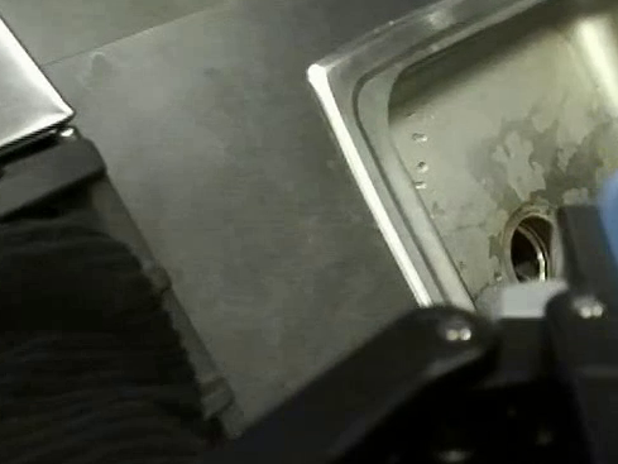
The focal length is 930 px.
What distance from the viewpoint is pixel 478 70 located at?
2.855 feet

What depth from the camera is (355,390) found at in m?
0.108

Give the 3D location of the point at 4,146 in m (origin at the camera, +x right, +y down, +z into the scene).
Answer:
(-0.127, -0.038, 0.426)

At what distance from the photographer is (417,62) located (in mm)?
666

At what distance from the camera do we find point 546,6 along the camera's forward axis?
853 mm

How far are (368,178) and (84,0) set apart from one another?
3.158ft

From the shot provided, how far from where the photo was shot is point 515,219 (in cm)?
88.3

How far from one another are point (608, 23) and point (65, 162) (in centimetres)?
72.1

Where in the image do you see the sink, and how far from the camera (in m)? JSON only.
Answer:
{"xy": [588, 63], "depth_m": 0.989}

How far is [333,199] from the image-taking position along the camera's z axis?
1.986 ft

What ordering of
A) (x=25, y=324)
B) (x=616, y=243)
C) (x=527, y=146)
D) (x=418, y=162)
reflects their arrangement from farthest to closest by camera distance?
(x=527, y=146) → (x=418, y=162) → (x=25, y=324) → (x=616, y=243)

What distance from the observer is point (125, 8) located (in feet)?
4.888

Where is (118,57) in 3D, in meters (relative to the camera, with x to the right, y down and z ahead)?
(-0.105, -0.099, 0.547)

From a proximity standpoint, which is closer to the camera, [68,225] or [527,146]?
[68,225]

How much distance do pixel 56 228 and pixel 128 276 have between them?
0.025 metres

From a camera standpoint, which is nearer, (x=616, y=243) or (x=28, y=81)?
(x=616, y=243)

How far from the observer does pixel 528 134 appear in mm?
916

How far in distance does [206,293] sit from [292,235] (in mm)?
67
